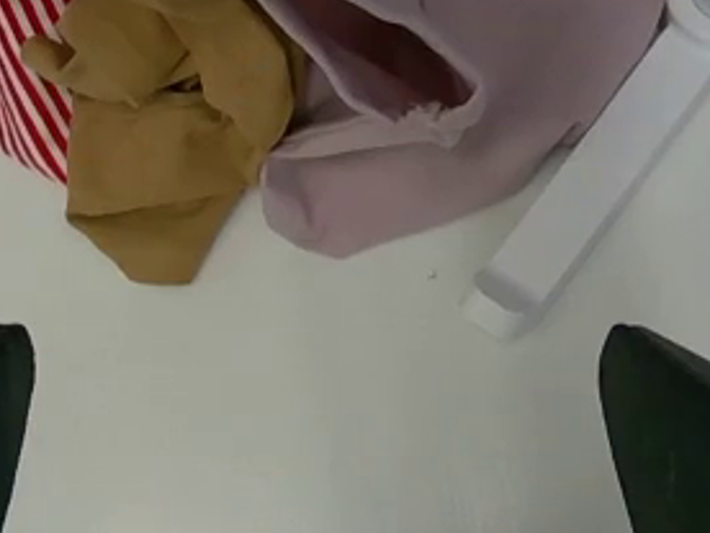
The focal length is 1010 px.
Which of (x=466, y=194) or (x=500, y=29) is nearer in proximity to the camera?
(x=500, y=29)

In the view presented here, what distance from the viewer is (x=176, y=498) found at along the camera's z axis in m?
0.452

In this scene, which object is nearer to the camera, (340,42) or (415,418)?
(340,42)

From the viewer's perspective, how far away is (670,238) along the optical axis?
0.447m

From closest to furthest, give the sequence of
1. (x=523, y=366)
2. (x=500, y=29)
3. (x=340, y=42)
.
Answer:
(x=340, y=42) < (x=500, y=29) < (x=523, y=366)

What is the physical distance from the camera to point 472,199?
1.521 feet

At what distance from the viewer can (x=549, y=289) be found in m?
0.428

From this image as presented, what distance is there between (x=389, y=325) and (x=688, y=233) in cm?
13.8

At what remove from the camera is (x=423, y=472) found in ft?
1.439

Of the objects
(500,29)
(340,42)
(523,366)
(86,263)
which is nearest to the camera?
(340,42)

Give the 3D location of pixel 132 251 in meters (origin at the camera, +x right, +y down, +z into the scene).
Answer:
(-0.106, -0.008, 0.476)

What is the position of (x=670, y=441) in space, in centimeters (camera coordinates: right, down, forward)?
(3.8, 2.1, 12.4)

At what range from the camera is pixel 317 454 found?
44.7 cm

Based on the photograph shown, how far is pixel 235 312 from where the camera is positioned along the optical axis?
470 millimetres

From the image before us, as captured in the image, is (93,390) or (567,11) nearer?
(567,11)

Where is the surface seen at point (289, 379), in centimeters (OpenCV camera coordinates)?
(-3.0, 5.1, 45.8)

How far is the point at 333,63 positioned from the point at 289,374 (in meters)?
0.198

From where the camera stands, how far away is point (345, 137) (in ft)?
1.439

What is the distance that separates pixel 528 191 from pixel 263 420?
0.522 feet

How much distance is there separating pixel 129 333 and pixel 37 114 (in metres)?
0.118

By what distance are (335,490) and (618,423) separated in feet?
1.016

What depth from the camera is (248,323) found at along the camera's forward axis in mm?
468
